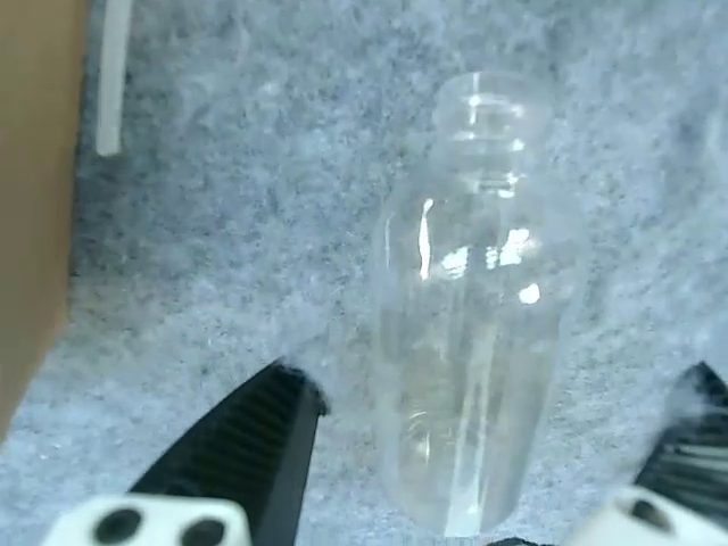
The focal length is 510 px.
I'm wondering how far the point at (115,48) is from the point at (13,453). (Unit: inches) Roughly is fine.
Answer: About 6 inches.
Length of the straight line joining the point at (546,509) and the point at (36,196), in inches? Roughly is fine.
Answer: About 8 inches.
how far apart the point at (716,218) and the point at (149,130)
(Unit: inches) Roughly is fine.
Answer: About 5 inches.
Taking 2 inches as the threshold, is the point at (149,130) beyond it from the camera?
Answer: Yes.
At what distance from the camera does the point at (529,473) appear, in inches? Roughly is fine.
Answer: About 7 inches.
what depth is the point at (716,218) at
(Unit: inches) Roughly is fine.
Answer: About 5 inches.
